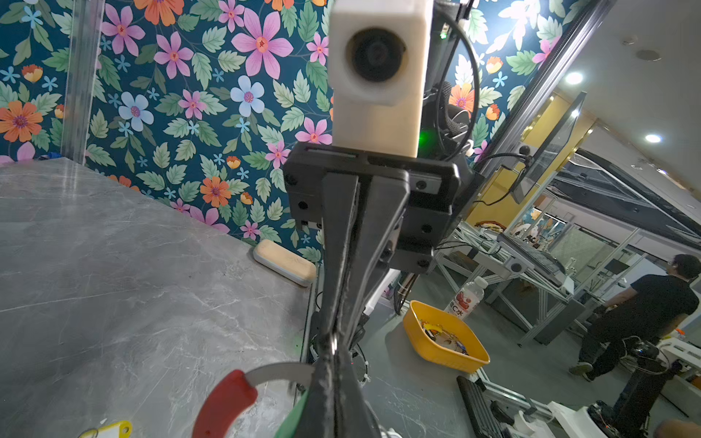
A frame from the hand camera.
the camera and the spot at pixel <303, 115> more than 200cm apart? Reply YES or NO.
NO

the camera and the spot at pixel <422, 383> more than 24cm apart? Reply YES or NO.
YES

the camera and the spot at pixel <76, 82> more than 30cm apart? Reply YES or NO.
YES

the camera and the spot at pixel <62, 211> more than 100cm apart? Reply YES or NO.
NO

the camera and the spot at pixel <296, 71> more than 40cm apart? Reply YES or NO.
YES

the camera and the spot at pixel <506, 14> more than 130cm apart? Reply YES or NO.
NO

